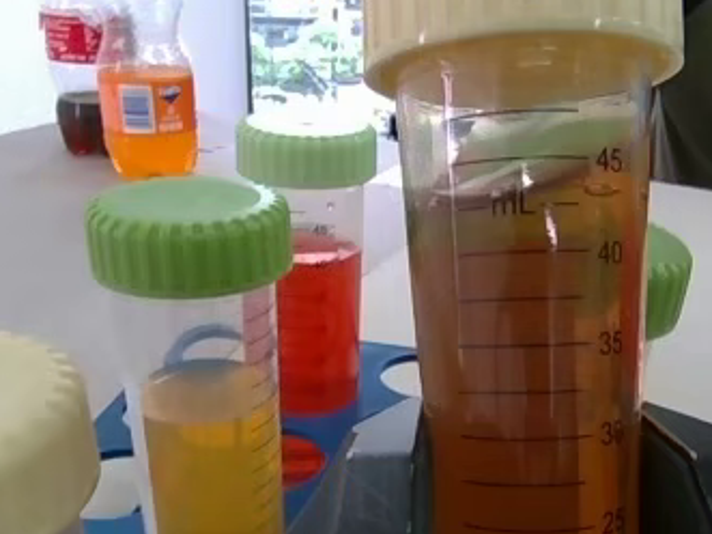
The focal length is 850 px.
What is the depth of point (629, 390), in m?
0.09
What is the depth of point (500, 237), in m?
0.08
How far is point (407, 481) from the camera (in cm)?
7.9
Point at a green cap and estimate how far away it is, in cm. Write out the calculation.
Position in the image: (188, 237)
Edges: (87, 237), (289, 237)
Size in pixels = 289 - 87 = 202 px
Physical size: about 3.4 cm
Depth = focal length * physical size / size in pixels = 850 * 3.4 / 202 = 14.3 cm
